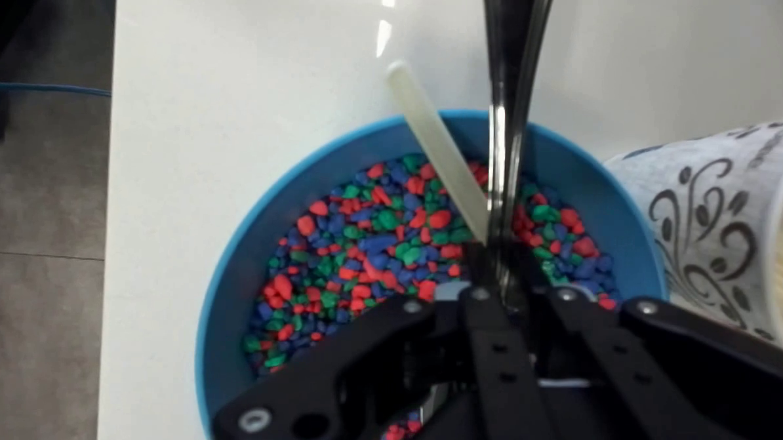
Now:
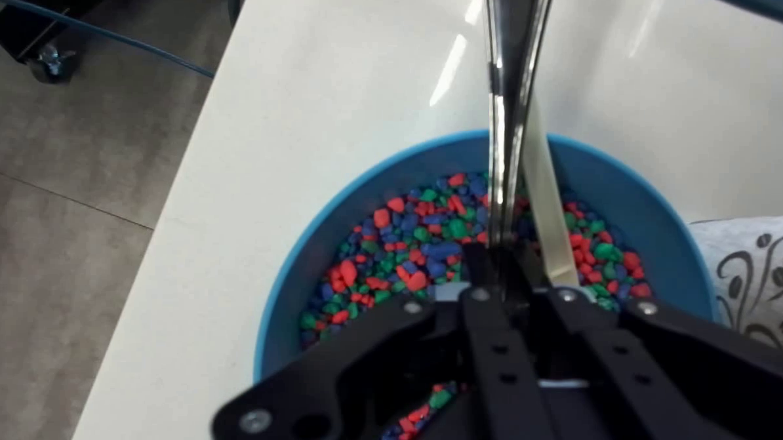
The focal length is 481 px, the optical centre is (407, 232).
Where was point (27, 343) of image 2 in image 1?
[55, 401]
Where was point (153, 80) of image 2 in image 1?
[87, 114]
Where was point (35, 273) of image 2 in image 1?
[38, 335]
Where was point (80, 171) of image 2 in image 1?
[47, 226]
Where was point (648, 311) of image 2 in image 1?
on the gripper
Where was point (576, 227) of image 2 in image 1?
hidden
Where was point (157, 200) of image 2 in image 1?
hidden
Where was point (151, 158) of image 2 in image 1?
hidden
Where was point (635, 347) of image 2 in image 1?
on the gripper
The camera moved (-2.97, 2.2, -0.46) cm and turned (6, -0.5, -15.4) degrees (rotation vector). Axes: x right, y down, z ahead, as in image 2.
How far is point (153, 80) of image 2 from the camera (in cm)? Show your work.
In image 1: (87, 114)
Lens distortion: small
Without the rotation = (87, 114) rotated by (-6, 0.5, 15.4) degrees = (137, 89)
Disparity in x = 137 - 153 = -16 px
Pixels from centre = 137 - 407 = -270 px
Depth = (focal length × move right - pixels from centre × move ahead) / disparity = (481 × (-2.97) - (-270) × (-0.46)) / (-16) = (-1428.57 - 124.2) / (-16) = -1552.77 / (-16) = 97.0 cm
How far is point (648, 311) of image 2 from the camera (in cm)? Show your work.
In image 1: it moves with the camera, so can't triangulate
Estimated depth ≈ 11.9 cm
